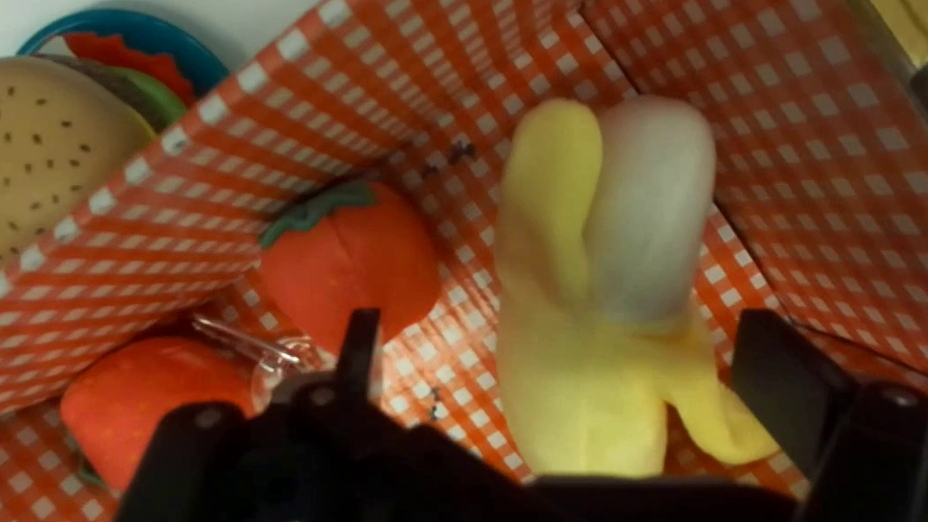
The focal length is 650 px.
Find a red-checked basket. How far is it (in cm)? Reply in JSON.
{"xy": [237, 151], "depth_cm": 14.9}
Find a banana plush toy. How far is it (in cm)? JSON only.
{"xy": [565, 374], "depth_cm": 17.1}
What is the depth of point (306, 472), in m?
0.115
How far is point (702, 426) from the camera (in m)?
0.172
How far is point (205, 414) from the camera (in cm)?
10.8
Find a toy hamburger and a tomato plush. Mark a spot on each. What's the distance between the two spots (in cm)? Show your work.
Toy hamburger: pixel (24, 160), depth ≈ 16.8 cm
Tomato plush: pixel (353, 259), depth ≈ 18.3 cm
Offset in the image plane ≈ 8.6 cm
Depth offset = 18.3 − 16.8 = 1.5 cm
Total distance = √(offset in the image plane² + depth offset²) = √(8.6² + 1.5²) = 8.7 cm
